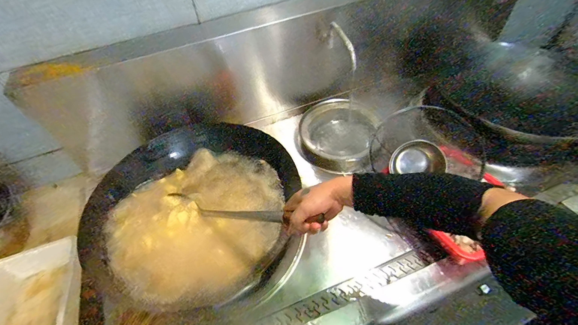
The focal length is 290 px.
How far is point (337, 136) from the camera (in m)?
1.016
